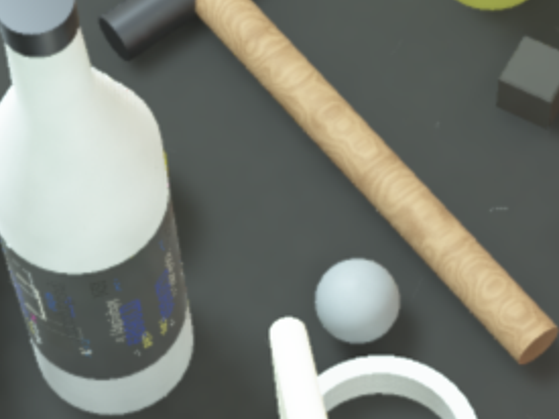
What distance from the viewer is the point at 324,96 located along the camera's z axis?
1.181 meters

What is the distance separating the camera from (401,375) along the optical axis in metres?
1.111

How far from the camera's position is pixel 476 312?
113.4 cm

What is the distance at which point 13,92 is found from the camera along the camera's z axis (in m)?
0.944
